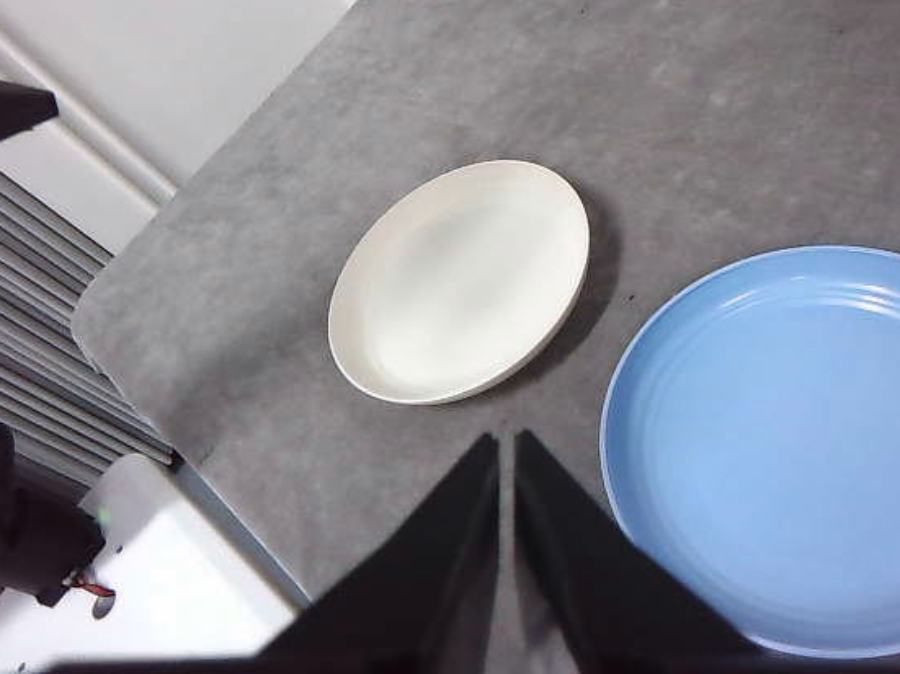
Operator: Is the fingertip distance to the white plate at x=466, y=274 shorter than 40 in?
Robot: Yes.
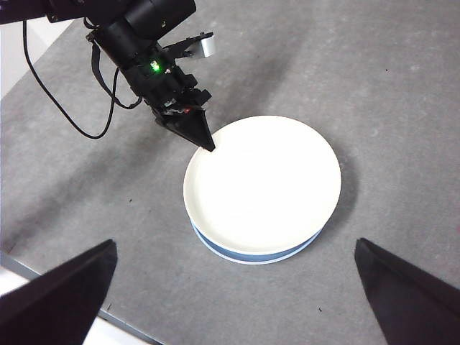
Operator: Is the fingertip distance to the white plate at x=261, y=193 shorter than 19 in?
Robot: Yes.
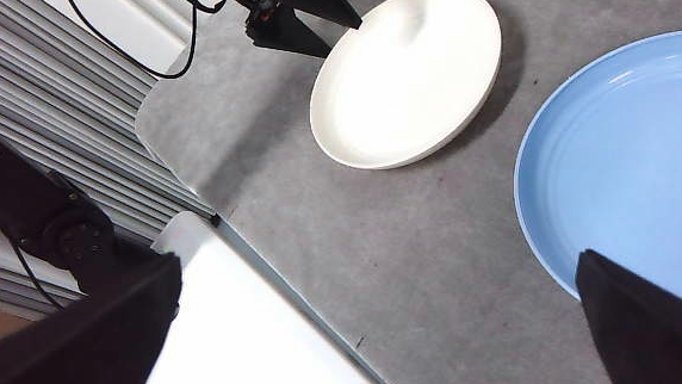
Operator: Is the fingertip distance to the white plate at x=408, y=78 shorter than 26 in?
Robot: Yes.
